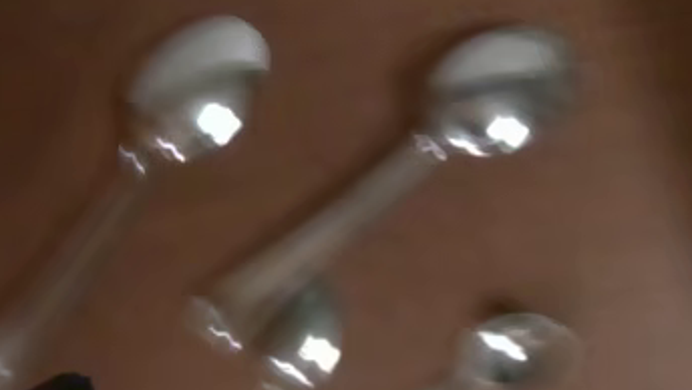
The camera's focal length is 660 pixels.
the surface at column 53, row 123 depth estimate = 28.8 centimetres.
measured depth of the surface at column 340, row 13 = 26.9 centimetres.
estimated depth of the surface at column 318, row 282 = 26.9 centimetres.
